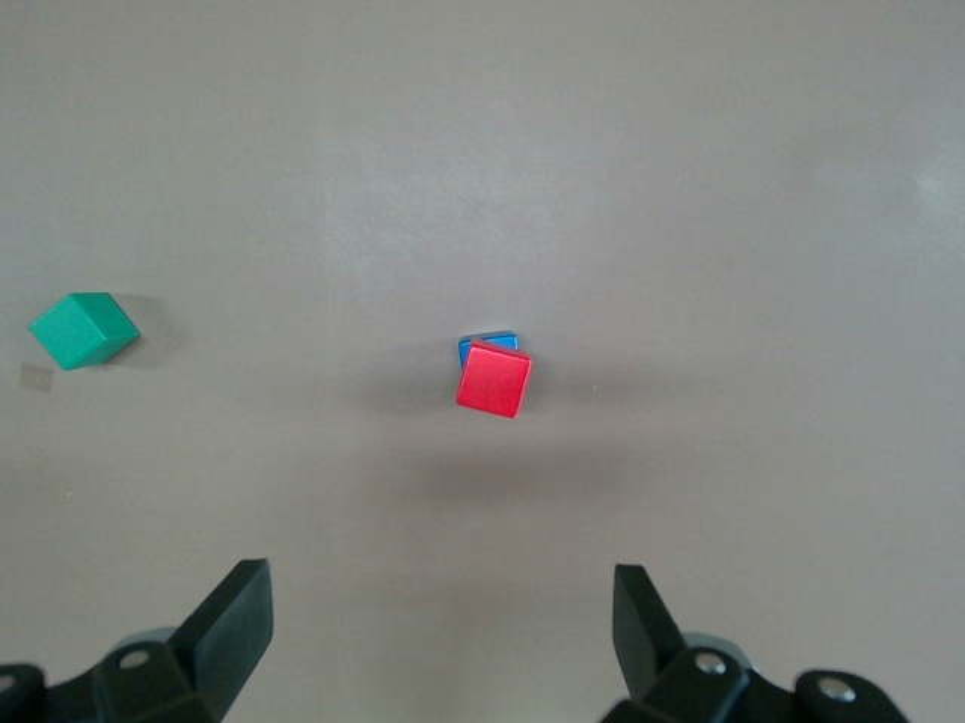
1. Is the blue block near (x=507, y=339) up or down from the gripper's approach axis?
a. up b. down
a
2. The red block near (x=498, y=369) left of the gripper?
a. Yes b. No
b
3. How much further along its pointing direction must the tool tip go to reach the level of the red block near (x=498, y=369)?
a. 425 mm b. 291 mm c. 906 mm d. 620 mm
b
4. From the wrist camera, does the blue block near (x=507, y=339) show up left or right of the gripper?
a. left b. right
b
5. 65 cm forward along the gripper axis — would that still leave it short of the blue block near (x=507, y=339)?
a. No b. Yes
a
